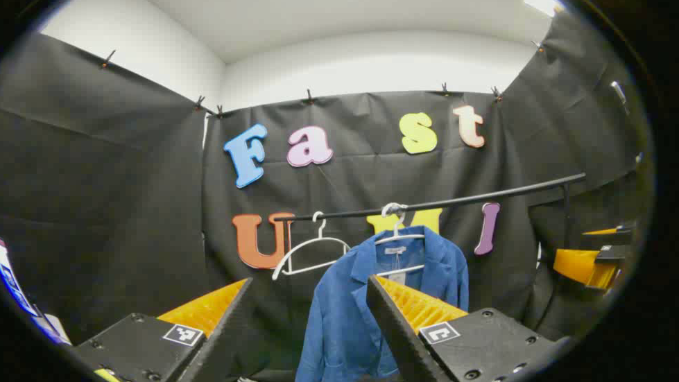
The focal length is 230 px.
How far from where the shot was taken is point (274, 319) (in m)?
0.839

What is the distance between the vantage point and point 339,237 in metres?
0.917

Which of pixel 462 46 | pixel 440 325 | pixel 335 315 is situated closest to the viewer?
pixel 440 325

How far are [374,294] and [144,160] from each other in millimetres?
961

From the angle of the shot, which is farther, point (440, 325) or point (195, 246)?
point (195, 246)

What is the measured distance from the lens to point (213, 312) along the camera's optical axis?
0.099 metres

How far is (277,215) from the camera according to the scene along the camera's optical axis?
93.4 cm

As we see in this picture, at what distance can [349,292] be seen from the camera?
0.422 m

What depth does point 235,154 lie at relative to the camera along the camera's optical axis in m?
0.972

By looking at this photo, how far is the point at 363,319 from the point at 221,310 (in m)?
0.401

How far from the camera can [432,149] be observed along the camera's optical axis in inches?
37.60

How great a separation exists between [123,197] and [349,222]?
92.3 cm

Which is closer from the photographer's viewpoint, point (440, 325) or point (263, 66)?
point (440, 325)

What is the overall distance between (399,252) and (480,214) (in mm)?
649

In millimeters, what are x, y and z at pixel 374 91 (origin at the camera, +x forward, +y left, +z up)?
(1064, -202, 598)

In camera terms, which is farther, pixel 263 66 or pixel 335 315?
pixel 263 66

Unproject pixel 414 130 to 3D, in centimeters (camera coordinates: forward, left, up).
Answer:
(97.9, -36.2, 31.9)

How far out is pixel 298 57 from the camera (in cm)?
163.4

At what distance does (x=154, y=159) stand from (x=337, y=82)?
135.1cm

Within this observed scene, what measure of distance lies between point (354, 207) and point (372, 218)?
9.6 centimetres

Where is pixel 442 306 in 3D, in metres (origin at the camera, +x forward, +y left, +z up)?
(0.109, -0.066, -0.080)

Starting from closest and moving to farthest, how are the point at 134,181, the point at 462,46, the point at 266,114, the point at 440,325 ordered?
the point at 440,325
the point at 134,181
the point at 266,114
the point at 462,46

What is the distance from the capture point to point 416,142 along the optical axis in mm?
968
